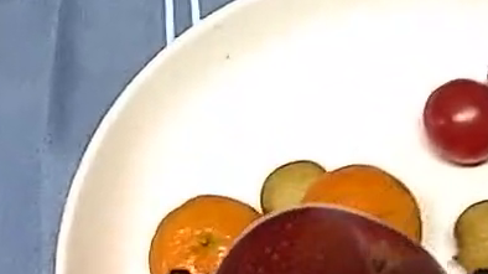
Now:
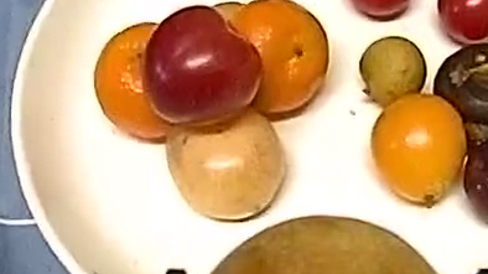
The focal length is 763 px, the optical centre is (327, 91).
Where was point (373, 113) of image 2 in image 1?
out of view
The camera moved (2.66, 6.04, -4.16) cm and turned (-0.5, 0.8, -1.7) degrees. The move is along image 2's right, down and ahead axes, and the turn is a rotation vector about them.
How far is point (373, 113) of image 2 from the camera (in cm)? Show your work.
Same point in image 1: out of view, so can't triangulate
Depth ~ 31.5 cm
